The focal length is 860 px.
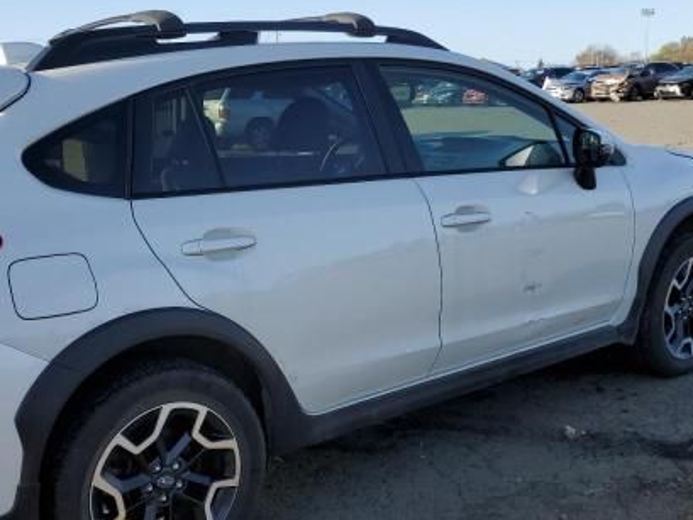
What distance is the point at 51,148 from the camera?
2598mm

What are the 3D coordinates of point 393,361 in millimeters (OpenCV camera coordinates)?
(181, 392, 3344)

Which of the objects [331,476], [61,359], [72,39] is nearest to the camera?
[61,359]

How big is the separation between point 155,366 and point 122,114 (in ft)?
2.69

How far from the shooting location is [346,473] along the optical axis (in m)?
3.63

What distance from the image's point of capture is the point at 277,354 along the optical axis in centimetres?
296

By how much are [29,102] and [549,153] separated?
2369 millimetres

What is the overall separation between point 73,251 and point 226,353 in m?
0.67

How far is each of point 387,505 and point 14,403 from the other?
1.56 meters

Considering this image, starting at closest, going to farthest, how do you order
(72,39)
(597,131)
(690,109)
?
(72,39) < (597,131) < (690,109)

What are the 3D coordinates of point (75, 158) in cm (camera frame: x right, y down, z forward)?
(-84, -32, 264)

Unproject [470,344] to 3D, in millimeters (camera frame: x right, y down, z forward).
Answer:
(509, 352, 3625)

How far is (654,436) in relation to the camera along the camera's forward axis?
3.94 meters

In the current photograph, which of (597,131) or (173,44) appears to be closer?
(173,44)

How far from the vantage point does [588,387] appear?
458cm

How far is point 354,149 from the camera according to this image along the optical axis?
334 cm

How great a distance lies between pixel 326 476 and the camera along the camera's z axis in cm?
361

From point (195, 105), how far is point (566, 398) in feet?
8.20

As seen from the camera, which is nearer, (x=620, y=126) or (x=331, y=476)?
(x=331, y=476)

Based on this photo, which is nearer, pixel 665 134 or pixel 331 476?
pixel 331 476

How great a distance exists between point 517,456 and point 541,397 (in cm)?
77

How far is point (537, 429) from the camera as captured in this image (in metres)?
4.03

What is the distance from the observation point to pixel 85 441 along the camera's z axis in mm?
2512
